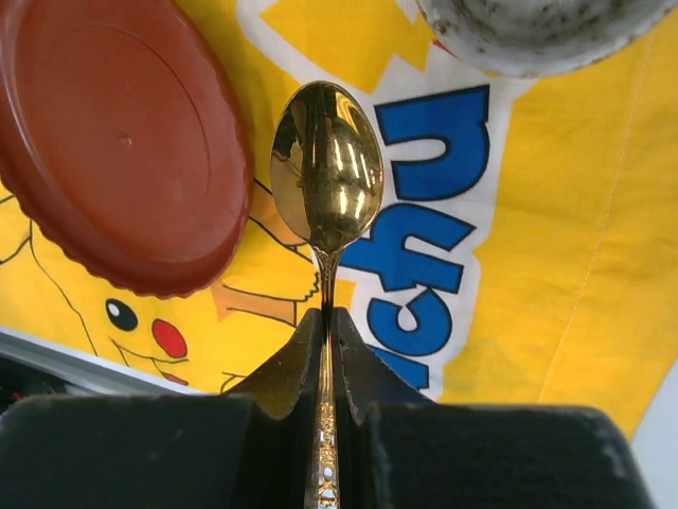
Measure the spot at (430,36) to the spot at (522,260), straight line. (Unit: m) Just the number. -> 0.097
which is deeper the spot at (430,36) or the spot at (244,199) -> spot at (244,199)
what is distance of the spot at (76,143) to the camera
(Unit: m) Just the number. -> 0.231
